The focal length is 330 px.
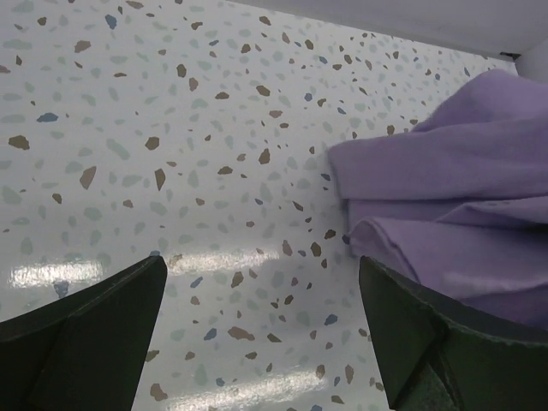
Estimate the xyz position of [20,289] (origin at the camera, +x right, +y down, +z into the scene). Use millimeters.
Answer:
(-242, 76, 309)

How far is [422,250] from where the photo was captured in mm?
295

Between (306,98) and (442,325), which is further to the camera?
(306,98)

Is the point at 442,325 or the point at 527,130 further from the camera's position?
the point at 527,130

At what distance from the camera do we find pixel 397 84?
0.575m

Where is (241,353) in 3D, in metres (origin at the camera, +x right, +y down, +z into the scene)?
(-0.041, 0.159, 0.364)

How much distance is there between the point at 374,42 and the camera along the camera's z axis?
584mm

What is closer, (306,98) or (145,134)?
(145,134)

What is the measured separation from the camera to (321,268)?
0.426m

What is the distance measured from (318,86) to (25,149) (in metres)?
0.385

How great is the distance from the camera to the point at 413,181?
1.121ft

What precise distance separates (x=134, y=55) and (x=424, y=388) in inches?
18.23

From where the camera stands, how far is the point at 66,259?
329mm

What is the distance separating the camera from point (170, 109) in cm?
41.2

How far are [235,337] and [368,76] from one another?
45.4cm

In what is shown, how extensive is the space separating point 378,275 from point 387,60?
563 millimetres

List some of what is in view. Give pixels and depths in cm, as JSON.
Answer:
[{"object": "t-shirt", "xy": [445, 197], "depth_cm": 31.9}]

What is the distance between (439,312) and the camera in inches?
3.29
